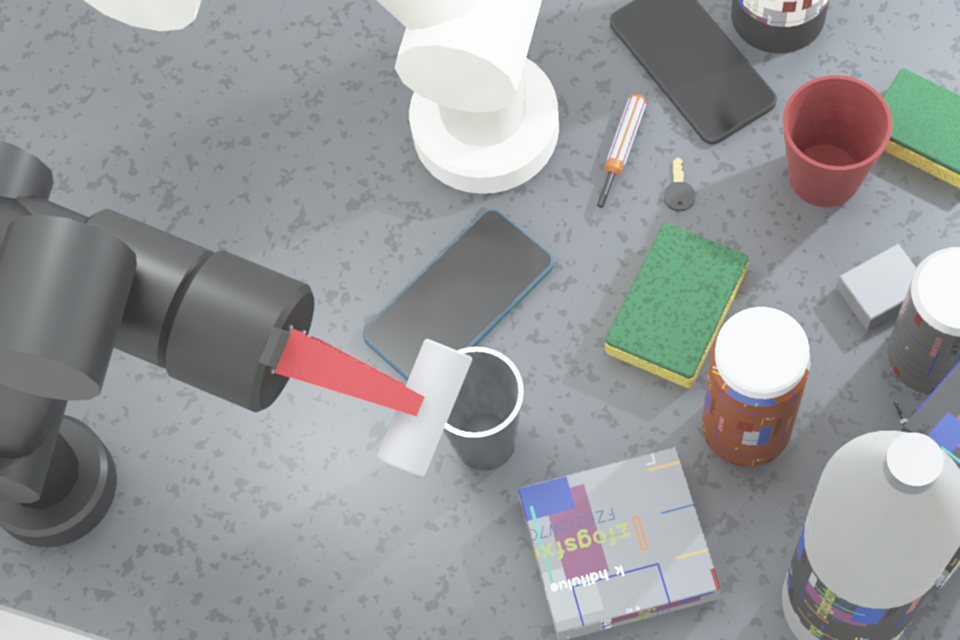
### Is the phone located at (461, 292) less than 1.9ft away from where the picture was taken? (yes/no)
no

### In this photo, does the sponge located at (676, 304) lie less than 3ft from the point the shot was taken from? (yes/no)
no

### Is the surface at (191, 114) nearer the camera than the surface at (652, 521) is? (yes/no)
no

### What's the range from the camera to the screwdriver located at (622, 142)?
4.6ft.

### How much is the distance from the phone located at (461, 292) to the surface at (198, 252)?
Somewhere around 1.2ft.

### how far away is the cup located at (833, 137) from the camera in this shot
4.5ft or so.

